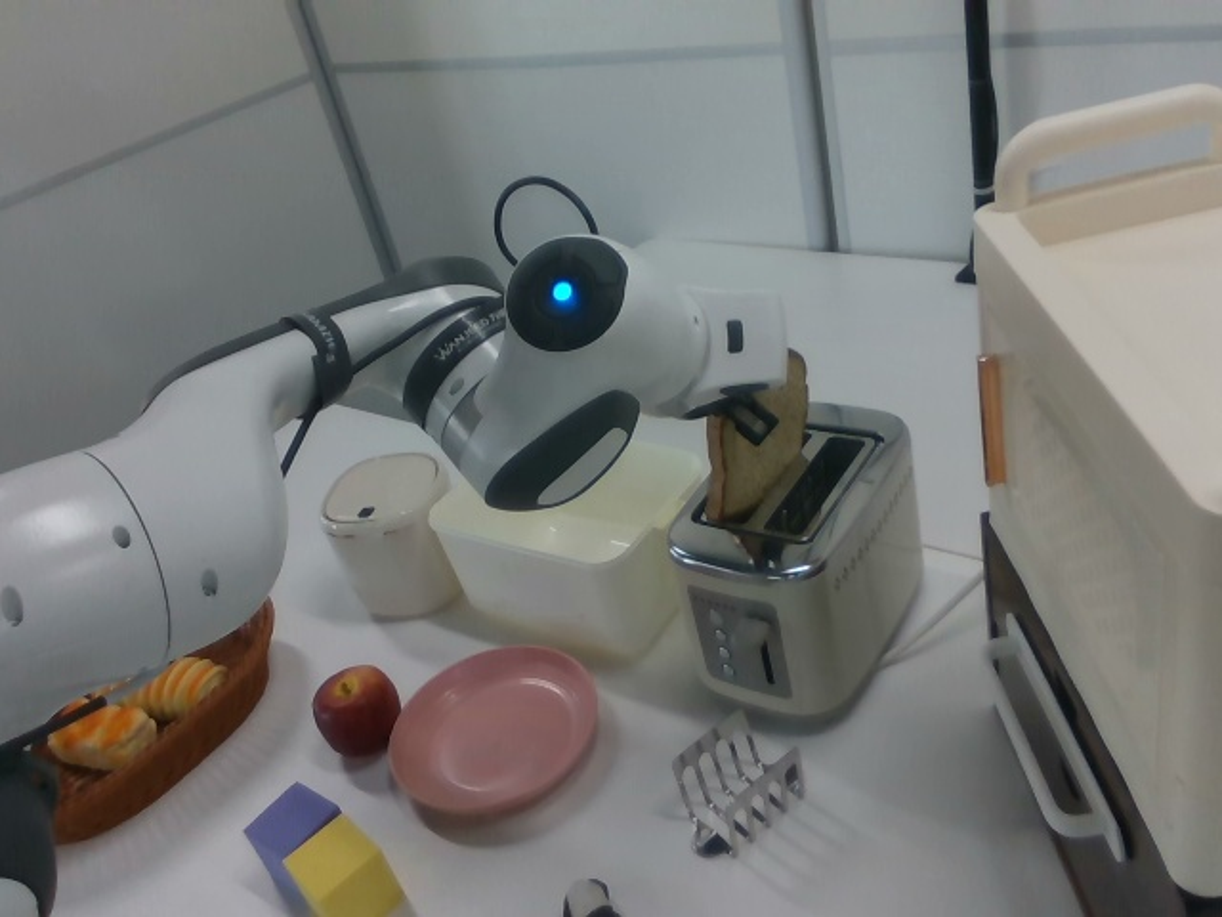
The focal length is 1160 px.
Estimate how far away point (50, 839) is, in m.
0.484
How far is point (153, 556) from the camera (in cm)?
51.5
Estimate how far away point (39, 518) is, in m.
0.496
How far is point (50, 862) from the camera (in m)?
0.481
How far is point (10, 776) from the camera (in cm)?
47.6
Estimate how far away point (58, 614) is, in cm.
48.8
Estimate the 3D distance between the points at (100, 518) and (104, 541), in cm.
1.1
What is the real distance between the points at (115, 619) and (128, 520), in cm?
4.4
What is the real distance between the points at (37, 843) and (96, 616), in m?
0.094
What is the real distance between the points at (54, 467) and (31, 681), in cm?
9.7
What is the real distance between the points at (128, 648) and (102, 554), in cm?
4.6
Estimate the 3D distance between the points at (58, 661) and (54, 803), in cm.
6.1
